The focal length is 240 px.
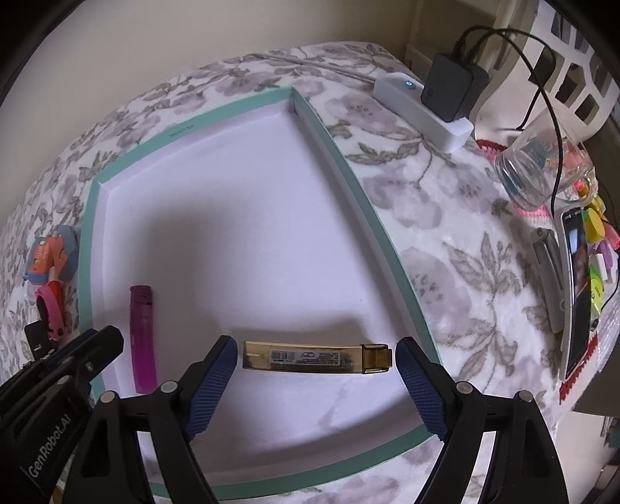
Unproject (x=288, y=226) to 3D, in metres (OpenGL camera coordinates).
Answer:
(-0.018, 0.032, -0.163)

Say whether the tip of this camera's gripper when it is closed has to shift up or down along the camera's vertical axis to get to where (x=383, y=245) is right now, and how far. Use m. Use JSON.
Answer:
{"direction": "up", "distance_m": 0.053}

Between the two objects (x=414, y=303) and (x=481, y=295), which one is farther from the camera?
(x=481, y=295)

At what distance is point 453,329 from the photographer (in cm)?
14.4

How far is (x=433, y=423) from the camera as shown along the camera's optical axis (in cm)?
6.7

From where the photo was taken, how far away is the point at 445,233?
0.165 metres

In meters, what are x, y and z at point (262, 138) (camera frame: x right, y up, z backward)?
(-0.048, 0.123, -0.190)

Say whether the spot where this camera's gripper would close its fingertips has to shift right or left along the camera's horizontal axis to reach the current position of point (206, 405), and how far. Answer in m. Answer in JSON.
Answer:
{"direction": "left", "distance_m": 0.042}

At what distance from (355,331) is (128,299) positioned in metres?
0.176

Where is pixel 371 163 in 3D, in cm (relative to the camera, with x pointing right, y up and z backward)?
(4.9, 9.3, -18.3)

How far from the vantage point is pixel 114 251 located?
16.1cm

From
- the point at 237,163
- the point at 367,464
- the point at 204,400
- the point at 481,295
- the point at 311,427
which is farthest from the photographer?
the point at 237,163

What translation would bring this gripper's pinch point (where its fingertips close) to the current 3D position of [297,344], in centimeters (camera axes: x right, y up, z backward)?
(-1.1, -0.7, -1.2)

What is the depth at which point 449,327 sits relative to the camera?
0.145 m

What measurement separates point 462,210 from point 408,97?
0.426ft

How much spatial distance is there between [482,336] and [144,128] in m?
0.427

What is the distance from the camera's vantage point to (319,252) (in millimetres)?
158

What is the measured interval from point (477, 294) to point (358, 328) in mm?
99

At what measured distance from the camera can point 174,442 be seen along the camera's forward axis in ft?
0.149

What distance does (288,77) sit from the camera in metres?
0.227

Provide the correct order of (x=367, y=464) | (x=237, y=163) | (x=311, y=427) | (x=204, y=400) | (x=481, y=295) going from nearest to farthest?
(x=204, y=400)
(x=367, y=464)
(x=311, y=427)
(x=481, y=295)
(x=237, y=163)

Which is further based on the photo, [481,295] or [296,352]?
[481,295]

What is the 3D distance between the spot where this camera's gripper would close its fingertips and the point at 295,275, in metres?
0.045

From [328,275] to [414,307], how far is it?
0.191ft

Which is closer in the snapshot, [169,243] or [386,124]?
[169,243]

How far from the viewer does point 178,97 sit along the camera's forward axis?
0.228 metres

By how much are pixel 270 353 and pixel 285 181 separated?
126 mm
